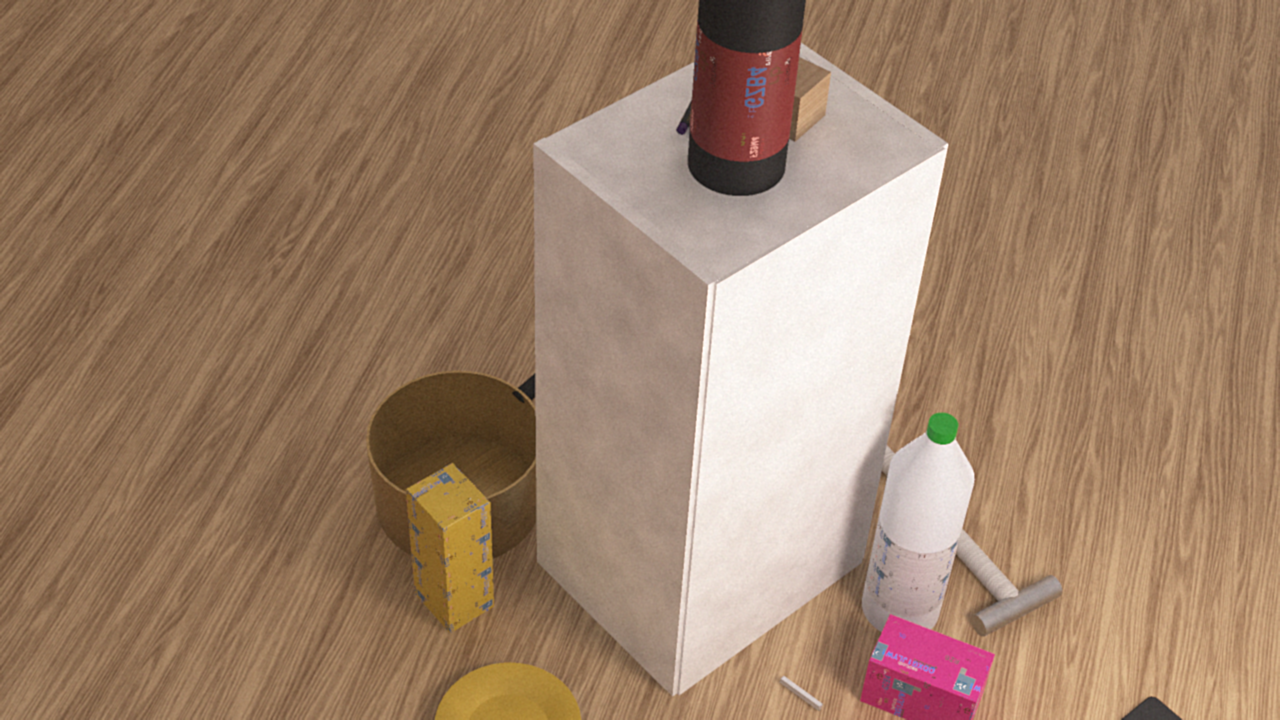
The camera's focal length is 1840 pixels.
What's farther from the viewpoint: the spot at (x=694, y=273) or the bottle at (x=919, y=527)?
bottle at (x=919, y=527)
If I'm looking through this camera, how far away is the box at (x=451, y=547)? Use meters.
1.92
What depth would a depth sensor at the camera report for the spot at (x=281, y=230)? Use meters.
2.46
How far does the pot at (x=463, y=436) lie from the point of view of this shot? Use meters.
2.21
